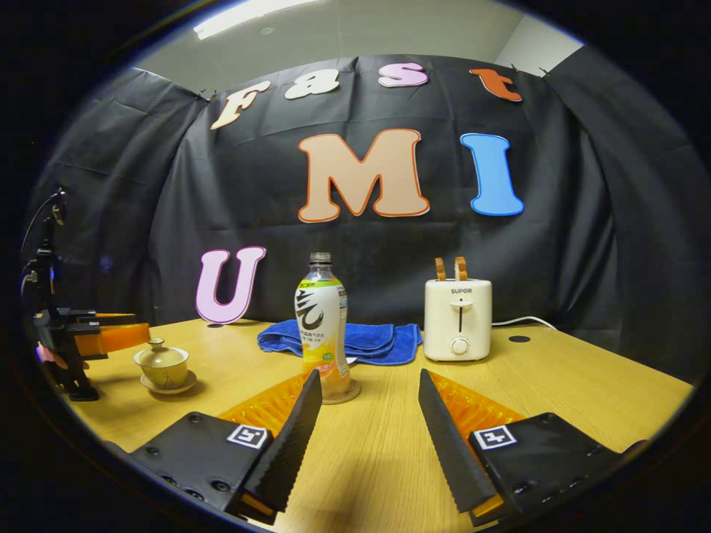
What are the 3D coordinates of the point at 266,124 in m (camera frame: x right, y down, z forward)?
(-0.366, -0.634, 0.721)

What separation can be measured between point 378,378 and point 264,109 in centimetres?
111.9

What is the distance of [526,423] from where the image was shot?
5.5 cm

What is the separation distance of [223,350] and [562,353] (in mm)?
746

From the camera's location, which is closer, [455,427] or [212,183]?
[455,427]

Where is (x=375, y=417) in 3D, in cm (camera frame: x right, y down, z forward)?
(2.0, 20.8, 23.0)

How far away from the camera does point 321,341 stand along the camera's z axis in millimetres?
260

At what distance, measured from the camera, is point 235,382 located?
30.7 cm

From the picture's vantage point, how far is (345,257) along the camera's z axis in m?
0.664

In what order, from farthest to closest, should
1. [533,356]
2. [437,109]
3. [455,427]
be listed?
[437,109] > [533,356] > [455,427]

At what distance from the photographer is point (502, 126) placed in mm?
536

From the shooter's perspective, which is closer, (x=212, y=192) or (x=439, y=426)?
(x=439, y=426)

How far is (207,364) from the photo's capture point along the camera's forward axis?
1.182 ft

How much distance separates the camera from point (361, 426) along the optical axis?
210mm

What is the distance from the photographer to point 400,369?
1.242ft

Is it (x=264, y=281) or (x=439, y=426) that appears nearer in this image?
(x=439, y=426)

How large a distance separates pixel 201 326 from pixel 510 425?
0.826m

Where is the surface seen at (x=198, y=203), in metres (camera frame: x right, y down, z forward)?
(-0.642, -0.287, 0.761)

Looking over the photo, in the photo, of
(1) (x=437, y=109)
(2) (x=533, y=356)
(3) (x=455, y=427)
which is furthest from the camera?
(1) (x=437, y=109)

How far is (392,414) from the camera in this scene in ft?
0.769

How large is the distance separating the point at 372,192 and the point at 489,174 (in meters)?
0.349

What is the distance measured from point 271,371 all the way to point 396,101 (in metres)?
0.937

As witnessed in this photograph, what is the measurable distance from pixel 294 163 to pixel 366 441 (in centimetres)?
81.4
